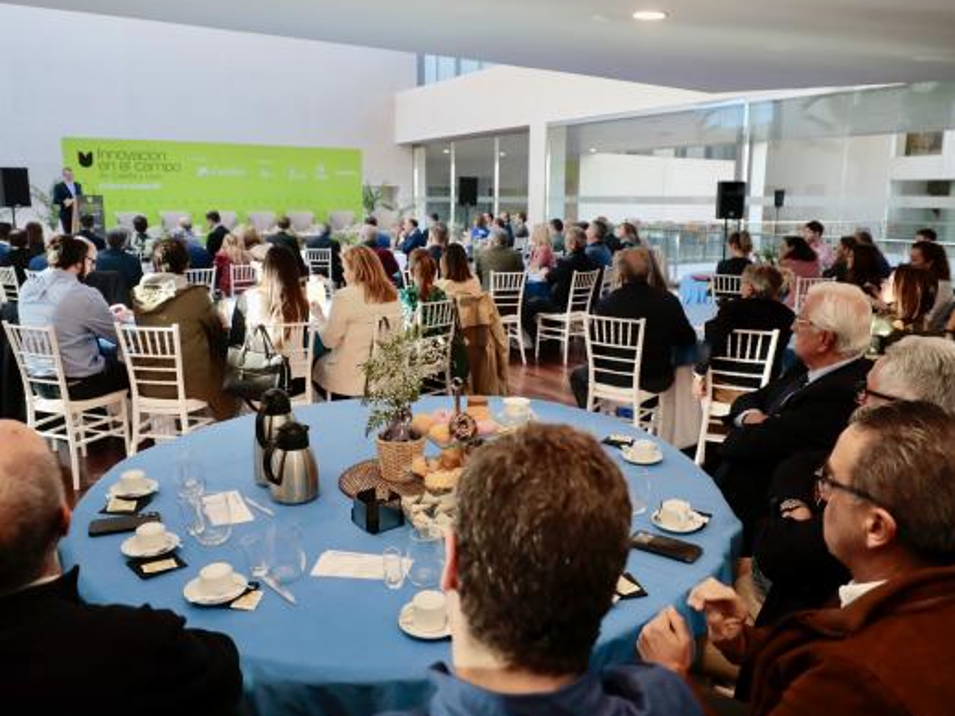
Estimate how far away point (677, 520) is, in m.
2.018
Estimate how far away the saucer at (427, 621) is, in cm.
153.4
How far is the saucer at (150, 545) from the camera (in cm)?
186.6
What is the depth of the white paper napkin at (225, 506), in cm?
213.1
